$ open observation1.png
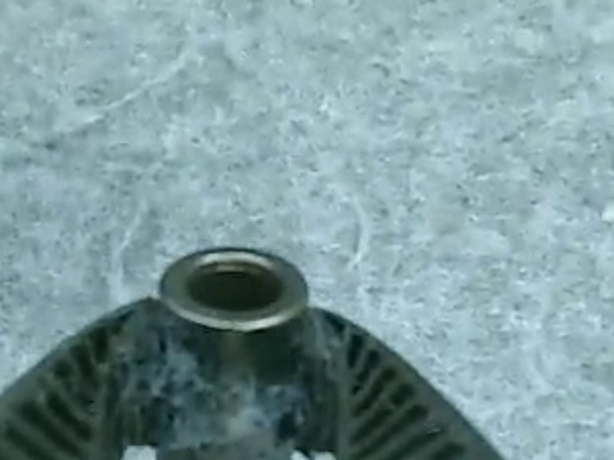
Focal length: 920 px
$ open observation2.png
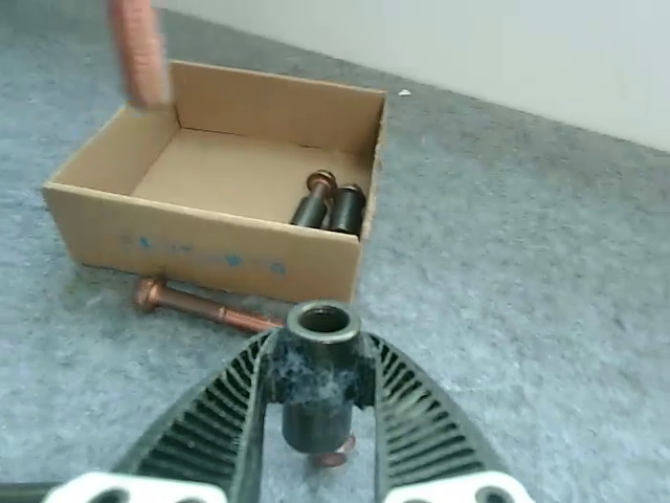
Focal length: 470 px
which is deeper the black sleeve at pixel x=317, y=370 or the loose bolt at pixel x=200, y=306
Of the black sleeve at pixel x=317, y=370 and the loose bolt at pixel x=200, y=306, the one farther from the camera is the loose bolt.
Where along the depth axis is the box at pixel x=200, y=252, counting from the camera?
Relative to the camera, the box at pixel x=200, y=252 sits at a depth of 23.4 cm.
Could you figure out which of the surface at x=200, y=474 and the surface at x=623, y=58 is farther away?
As for the surface at x=200, y=474 and the surface at x=623, y=58, the farther away is the surface at x=623, y=58.
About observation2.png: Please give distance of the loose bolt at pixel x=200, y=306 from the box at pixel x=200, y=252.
The distance from the loose bolt at pixel x=200, y=306 to the box at pixel x=200, y=252 is 2.8 cm.
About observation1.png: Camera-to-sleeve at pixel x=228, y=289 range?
The sleeve at pixel x=228, y=289 is at a depth of 11.8 cm.
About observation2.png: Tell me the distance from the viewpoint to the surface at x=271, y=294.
The depth at the surface at x=271, y=294 is 25.0 cm.
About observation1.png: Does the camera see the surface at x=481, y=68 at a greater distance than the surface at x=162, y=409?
yep
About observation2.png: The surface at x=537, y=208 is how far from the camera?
The depth at the surface at x=537, y=208 is 32.9 cm.
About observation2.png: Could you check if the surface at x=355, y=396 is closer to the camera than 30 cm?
yep
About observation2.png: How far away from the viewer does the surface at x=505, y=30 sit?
In camera coordinates, the surface at x=505, y=30 has a depth of 39.8 cm.
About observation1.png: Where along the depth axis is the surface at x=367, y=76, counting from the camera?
The distance from the camera to the surface at x=367, y=76 comes out to 19.5 cm.
